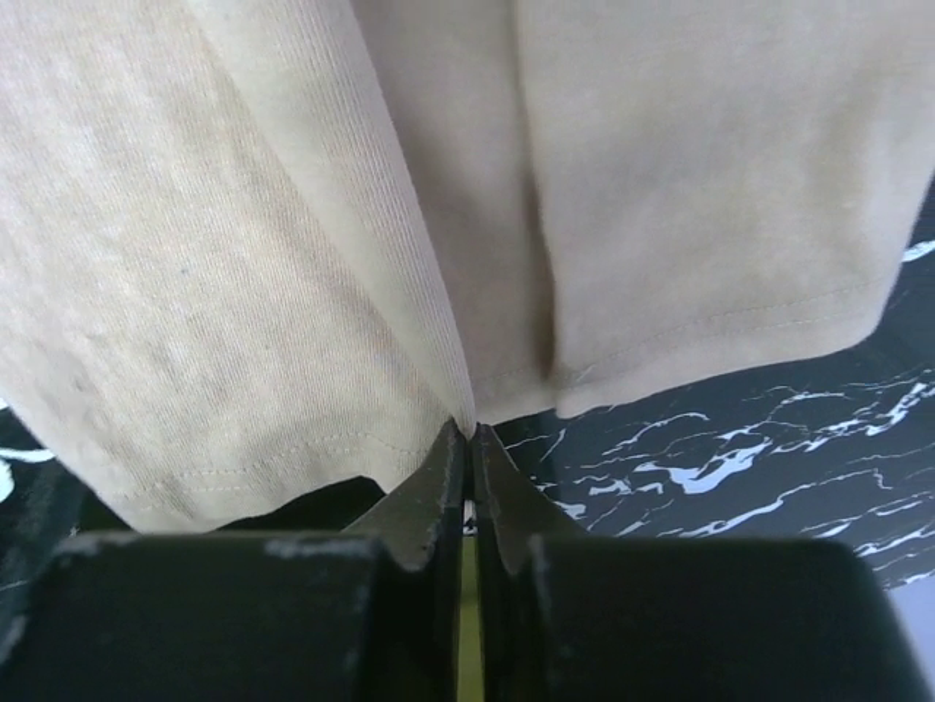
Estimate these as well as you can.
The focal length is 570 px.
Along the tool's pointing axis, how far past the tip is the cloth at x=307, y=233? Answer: Looks like 2.2 cm.
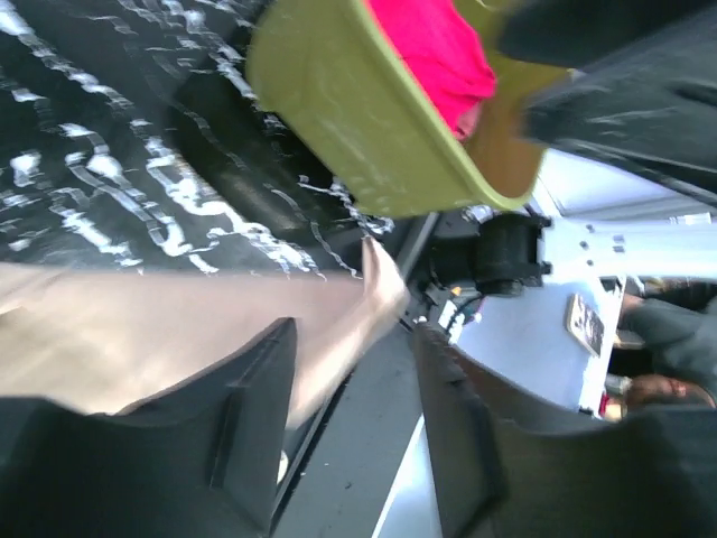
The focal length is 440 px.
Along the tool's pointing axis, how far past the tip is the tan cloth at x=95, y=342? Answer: Looks like 7.1 cm.
